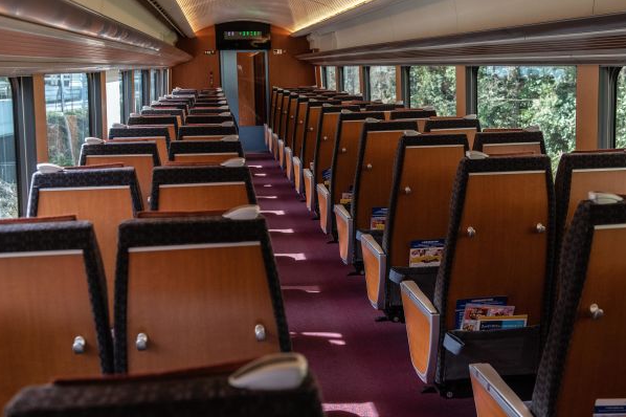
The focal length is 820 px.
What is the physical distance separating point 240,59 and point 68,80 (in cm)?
1815

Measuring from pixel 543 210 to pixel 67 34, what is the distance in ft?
10.0

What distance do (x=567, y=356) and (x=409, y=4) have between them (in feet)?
33.4

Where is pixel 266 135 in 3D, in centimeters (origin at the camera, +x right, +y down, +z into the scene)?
(-124, -194, 2175)

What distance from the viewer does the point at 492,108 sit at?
29.6 ft

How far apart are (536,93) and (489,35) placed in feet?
2.75

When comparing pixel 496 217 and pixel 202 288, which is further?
pixel 496 217

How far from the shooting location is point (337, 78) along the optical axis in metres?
21.3

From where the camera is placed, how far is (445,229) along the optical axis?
509 cm

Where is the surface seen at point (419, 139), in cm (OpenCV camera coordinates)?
(62, -40, 479)

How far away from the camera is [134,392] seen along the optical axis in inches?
44.7

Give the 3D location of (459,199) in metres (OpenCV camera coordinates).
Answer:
(0.66, -0.04, 3.70)

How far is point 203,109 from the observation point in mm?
11154

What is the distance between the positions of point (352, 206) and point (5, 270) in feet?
13.4

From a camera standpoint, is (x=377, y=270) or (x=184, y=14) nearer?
(x=377, y=270)

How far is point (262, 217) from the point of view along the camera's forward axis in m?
2.47

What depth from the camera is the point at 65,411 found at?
43.2 inches

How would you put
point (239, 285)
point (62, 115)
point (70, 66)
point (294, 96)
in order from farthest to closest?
point (294, 96) > point (62, 115) > point (70, 66) > point (239, 285)

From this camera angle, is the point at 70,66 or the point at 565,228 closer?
the point at 565,228

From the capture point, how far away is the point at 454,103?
33.6 feet

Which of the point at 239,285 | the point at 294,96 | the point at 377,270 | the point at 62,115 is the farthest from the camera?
the point at 294,96

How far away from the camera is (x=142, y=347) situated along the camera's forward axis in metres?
2.51

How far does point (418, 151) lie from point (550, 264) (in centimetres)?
124
